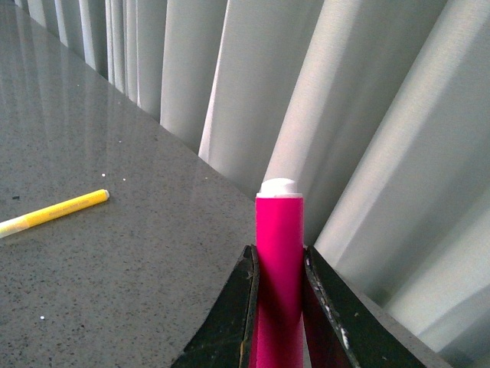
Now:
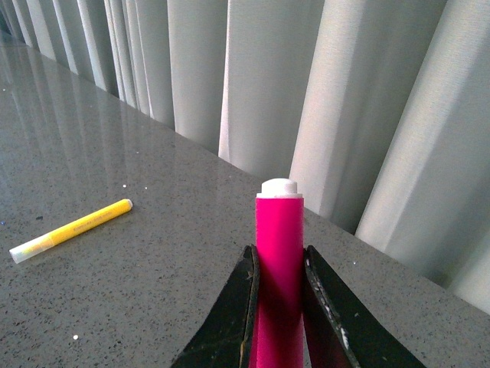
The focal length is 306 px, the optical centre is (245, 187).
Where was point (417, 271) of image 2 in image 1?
[361, 287]
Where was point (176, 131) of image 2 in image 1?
[161, 124]
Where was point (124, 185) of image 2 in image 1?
[103, 174]
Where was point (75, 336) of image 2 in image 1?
[41, 317]
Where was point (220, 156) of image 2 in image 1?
[199, 155]
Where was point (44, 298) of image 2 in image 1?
[14, 278]
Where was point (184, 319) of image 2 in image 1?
[145, 310]
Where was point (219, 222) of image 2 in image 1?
[189, 222]
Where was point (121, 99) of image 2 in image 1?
[110, 82]
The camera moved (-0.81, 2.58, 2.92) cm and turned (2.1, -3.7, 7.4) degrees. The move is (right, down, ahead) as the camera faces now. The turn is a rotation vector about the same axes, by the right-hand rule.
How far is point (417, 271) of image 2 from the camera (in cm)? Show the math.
In image 1: (361, 287)
Lens distortion: small
With the camera's turn undone = (361, 287) rotated by (-2.1, 3.7, -7.4) degrees = (399, 285)
Disparity in x = 399 − 417 = -18 px
Pixels from centre = 399 − 245 = 154 px
Depth = (focal length × move right − pixels from centre × move ahead) ÷ disparity = (306 × (-0.81) − 154 × 2.92) ÷ (-18) = (-247.86 − 449.68) ÷ (-18) = -697.54 ÷ (-18) = 38.8 cm
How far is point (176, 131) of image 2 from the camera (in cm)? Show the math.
In image 1: (161, 124)
Lens distortion: small
With the camera's turn undone = (161, 124) rotated by (-2.1, 3.7, -7.4) degrees = (176, 146)
Disparity in y = 146 − 131 = 15 px
Pixels from centre = 146 − 187 = -41 px
Depth = (focal length × move down − pixels from centre × move ahead) ÷ disparity = (306 × 2.58 − (-41) × 2.92) ÷ 15 = (789.48 − (-119.72)) ÷ 15 = 909.2 ÷ 15 = 60.6 cm
